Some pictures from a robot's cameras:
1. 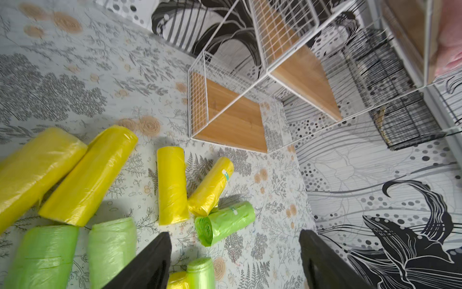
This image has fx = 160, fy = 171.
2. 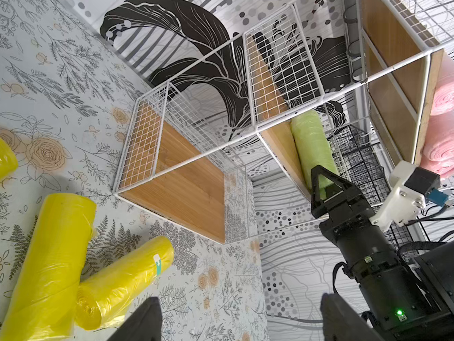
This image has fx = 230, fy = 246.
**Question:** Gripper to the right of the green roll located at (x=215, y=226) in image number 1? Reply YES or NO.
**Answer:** YES.

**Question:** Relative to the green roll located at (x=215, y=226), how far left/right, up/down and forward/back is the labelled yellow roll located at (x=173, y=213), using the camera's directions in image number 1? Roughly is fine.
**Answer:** Left by 0.07 metres / up by 0.04 metres / back by 0.04 metres.

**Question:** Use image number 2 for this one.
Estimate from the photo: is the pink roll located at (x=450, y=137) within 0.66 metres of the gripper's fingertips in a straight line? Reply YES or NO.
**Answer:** YES.

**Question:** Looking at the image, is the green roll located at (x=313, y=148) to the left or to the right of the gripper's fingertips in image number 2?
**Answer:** Right.

